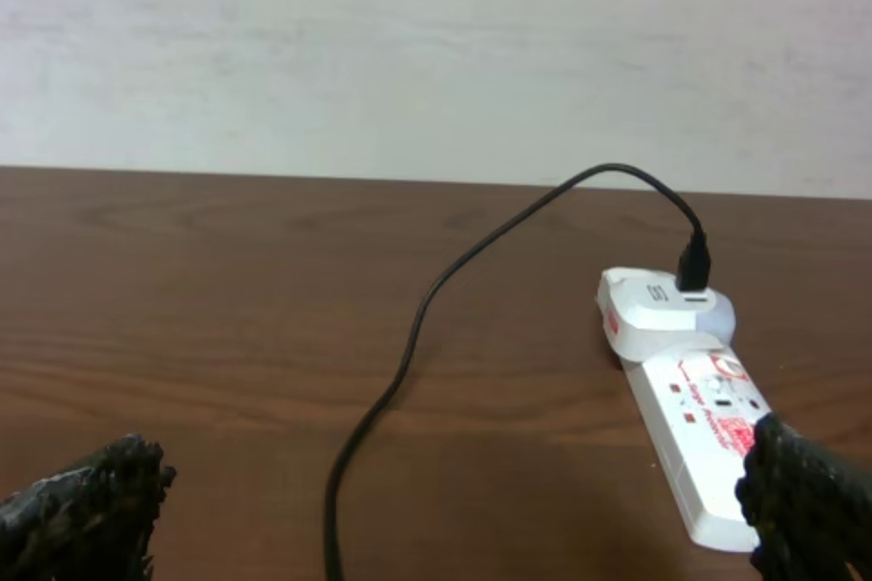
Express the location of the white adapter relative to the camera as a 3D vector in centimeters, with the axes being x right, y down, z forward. (13.0, 3.2, 32.9)
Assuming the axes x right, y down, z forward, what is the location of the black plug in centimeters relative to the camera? (14.7, 0.1, 33.6)
